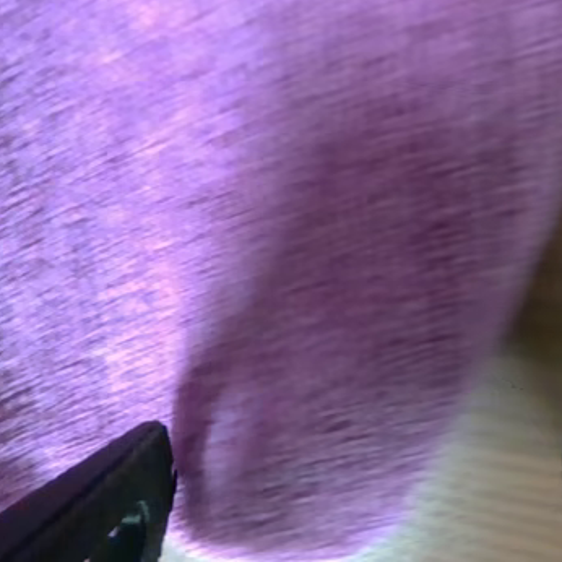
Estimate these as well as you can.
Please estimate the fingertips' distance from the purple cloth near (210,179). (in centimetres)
About 5.7 centimetres

